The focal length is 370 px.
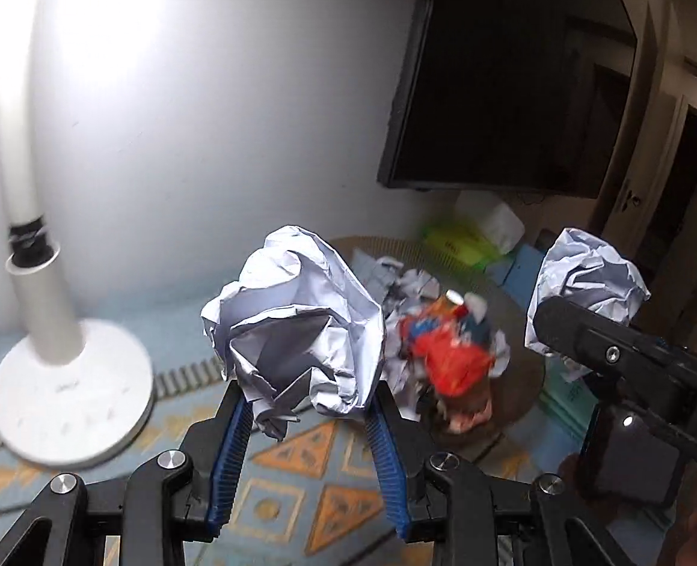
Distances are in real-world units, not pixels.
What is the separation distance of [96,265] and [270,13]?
30.9 cm

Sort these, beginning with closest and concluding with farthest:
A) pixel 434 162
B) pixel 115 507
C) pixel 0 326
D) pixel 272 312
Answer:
pixel 115 507, pixel 272 312, pixel 0 326, pixel 434 162

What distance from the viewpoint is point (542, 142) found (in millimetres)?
549

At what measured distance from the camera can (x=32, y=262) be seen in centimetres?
20.1

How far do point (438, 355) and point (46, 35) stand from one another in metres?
0.401

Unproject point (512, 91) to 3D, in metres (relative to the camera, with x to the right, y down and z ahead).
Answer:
(0.235, -0.266, 0.431)

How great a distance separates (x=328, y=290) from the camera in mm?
101

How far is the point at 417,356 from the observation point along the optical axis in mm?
271

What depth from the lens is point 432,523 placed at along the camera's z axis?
0.063m

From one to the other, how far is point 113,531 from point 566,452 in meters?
0.397

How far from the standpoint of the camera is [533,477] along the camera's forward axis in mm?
276

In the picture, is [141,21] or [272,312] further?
[141,21]

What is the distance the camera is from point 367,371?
4.02 inches

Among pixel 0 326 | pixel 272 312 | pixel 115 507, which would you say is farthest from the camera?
pixel 0 326

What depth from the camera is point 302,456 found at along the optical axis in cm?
25.6

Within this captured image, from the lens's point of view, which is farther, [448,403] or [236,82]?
[236,82]

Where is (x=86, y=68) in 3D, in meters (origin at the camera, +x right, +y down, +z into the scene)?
(-0.208, -0.183, 0.209)

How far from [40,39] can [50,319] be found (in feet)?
0.774

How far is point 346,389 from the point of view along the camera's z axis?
0.095 m

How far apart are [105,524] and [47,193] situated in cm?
31.2

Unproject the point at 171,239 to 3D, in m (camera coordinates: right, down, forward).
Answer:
(-0.186, -0.048, 0.357)

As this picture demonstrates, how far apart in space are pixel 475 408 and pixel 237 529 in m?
0.190

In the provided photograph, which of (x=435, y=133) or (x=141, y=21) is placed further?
(x=435, y=133)
